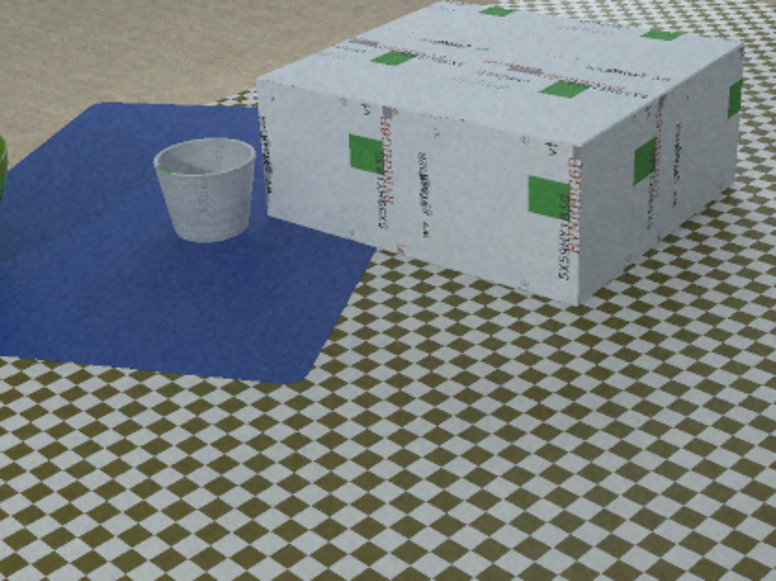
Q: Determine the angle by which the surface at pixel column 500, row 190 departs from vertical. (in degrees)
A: 0
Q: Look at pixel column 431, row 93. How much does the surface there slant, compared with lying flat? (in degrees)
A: 0
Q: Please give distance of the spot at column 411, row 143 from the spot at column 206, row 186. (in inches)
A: 5
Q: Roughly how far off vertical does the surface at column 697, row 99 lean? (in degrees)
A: 0
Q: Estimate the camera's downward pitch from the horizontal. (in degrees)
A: 28
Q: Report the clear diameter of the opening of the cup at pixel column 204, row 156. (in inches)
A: 2
